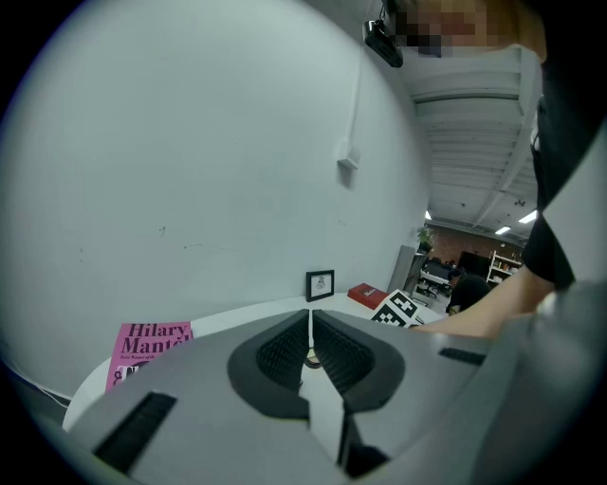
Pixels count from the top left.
Query: the depth at point (395, 239) (metres)? No need to be exact. Number only.
Result: 1.04
Query: the depth at point (250, 124) (metres)? No need to be exact. Number only.
Result: 0.30
Query: the depth at point (199, 150) (metres)? No need to be exact. Number only.
Result: 0.25
Query: the depth at point (248, 162) (metres)? No need to be exact. Number only.
Result: 0.33
